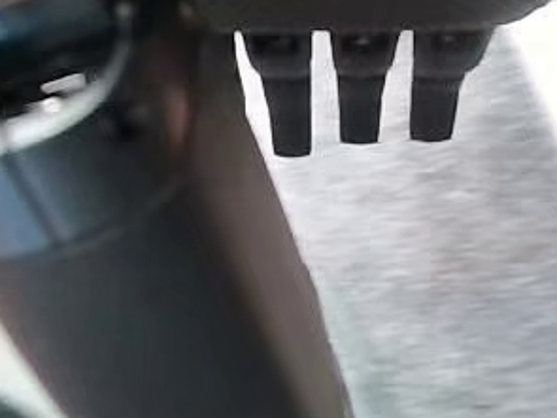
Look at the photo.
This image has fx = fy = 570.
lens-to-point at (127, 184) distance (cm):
6
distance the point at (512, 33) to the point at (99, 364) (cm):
56
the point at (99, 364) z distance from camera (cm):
7
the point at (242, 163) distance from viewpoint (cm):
7
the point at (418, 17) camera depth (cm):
7
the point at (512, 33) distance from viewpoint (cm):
53
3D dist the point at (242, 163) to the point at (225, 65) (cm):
1
